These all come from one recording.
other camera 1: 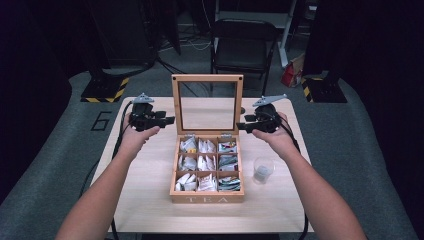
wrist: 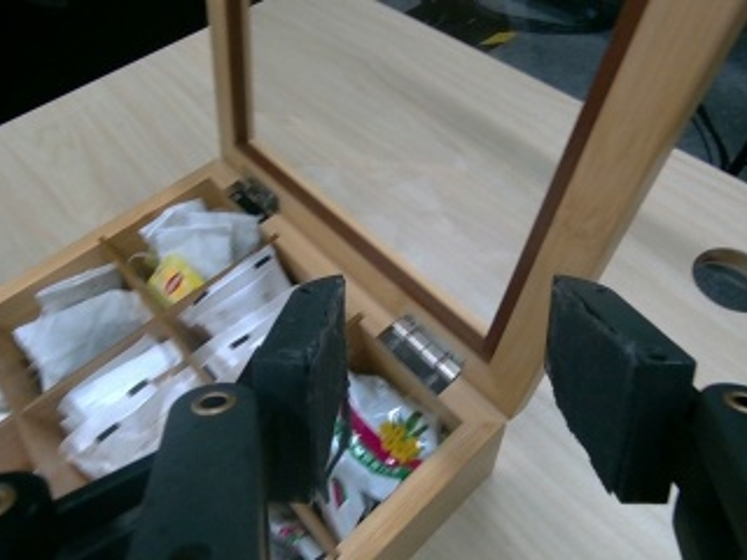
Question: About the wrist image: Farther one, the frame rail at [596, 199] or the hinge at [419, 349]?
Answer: The hinge, by depth.

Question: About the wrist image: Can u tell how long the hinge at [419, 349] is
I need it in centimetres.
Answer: Estimated 3.8 cm.

